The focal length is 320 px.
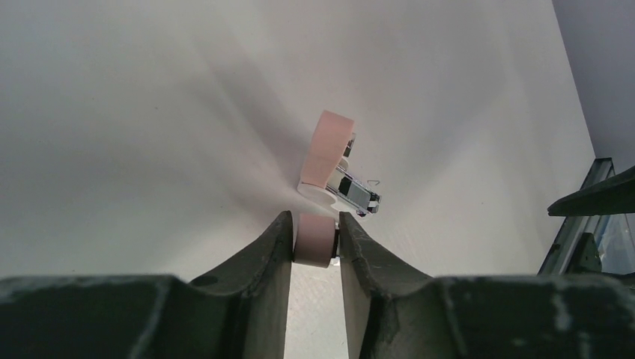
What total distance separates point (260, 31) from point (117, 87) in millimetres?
91

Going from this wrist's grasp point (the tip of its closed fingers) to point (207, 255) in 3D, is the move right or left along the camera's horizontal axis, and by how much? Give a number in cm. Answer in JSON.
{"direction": "left", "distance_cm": 5.8}

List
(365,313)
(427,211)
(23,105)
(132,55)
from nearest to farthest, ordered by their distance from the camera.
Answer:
(365,313)
(23,105)
(132,55)
(427,211)

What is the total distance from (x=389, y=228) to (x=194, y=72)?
174mm

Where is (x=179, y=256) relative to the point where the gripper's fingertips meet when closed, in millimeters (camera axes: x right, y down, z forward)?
(-70, 20, 14)

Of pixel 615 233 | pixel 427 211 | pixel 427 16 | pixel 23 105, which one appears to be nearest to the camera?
pixel 23 105

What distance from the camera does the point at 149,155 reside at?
0.160m

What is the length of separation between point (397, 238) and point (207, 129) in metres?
0.165

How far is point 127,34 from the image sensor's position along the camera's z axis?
15.9cm

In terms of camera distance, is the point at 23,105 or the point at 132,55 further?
the point at 132,55

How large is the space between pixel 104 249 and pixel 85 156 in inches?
1.69

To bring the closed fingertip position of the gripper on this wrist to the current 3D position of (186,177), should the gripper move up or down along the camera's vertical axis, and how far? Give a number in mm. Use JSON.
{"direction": "up", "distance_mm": 20}

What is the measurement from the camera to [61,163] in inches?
5.50

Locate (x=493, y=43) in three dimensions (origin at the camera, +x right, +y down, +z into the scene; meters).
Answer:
(0.205, -0.164, 0.378)

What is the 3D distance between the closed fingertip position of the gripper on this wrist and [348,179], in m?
0.067

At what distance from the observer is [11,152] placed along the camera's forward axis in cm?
13.1

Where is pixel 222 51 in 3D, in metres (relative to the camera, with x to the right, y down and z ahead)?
(-0.057, -0.076, 0.186)

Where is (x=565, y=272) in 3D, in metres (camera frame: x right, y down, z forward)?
(0.333, 0.122, 0.433)

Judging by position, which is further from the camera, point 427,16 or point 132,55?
point 427,16

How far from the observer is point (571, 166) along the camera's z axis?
495mm

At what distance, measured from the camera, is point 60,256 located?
0.137 m

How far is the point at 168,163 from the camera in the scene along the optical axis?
0.540 feet

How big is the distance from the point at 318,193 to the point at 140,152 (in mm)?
101

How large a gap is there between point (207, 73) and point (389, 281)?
0.157 m

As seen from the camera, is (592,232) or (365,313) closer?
(365,313)

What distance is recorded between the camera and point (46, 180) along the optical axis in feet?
0.447

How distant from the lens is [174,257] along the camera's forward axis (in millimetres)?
163
